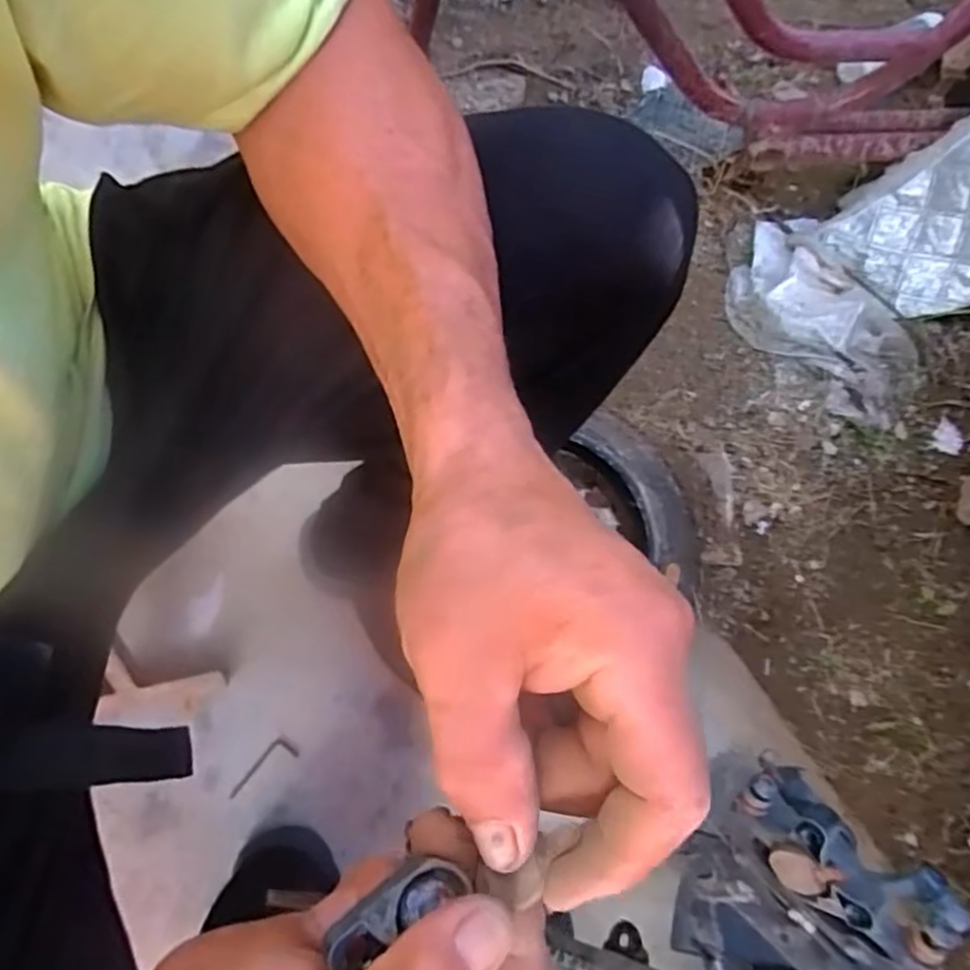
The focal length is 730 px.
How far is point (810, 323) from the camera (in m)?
0.90
